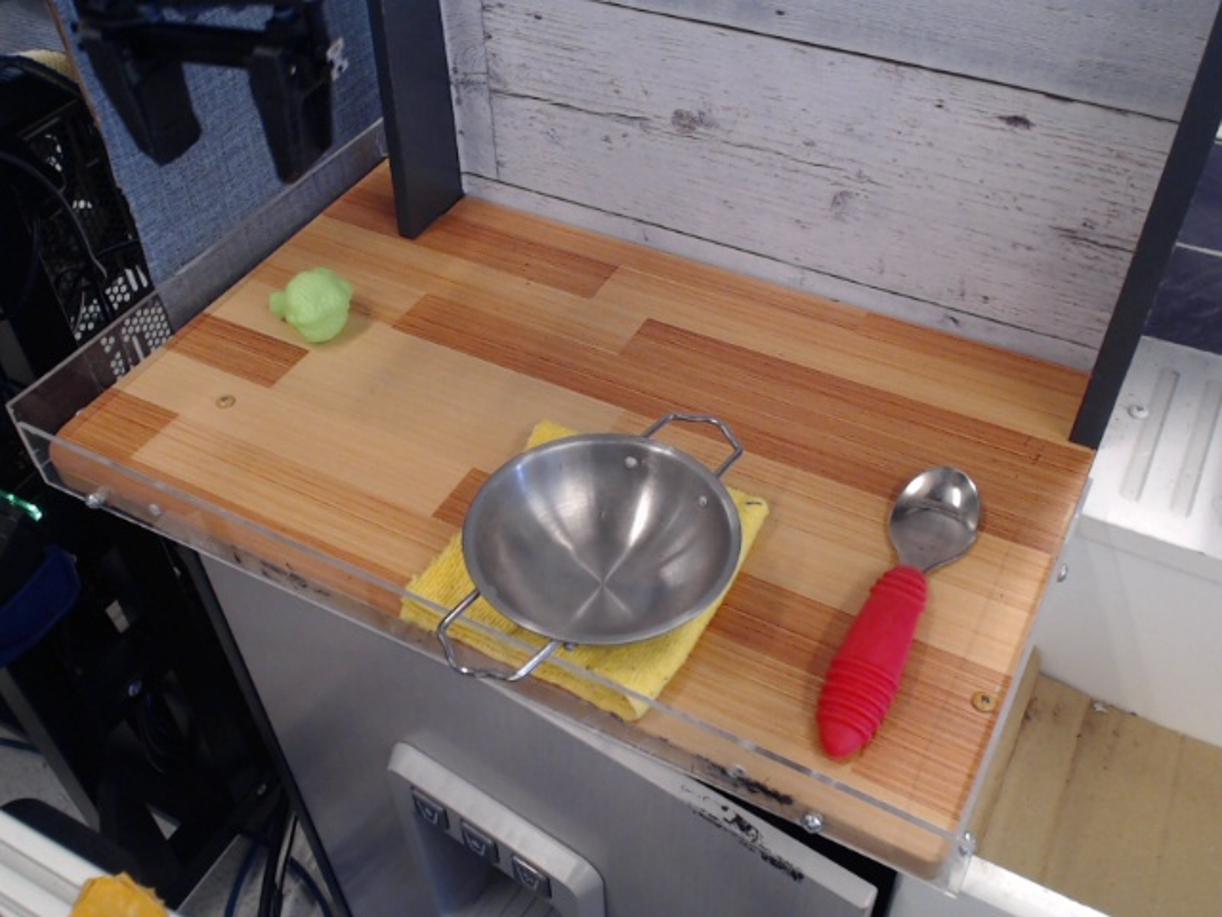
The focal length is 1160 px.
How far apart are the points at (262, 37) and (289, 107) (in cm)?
2.6
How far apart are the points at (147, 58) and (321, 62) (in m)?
0.072
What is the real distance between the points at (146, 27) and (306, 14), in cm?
6.8
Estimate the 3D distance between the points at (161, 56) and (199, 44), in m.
0.019
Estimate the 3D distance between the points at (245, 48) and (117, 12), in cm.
5.1
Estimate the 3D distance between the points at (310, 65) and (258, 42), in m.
0.020
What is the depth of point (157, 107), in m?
0.413
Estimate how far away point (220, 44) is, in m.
0.383
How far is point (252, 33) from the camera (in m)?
0.384
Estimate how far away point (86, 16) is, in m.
0.399
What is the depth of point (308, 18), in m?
0.366
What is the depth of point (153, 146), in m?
0.415
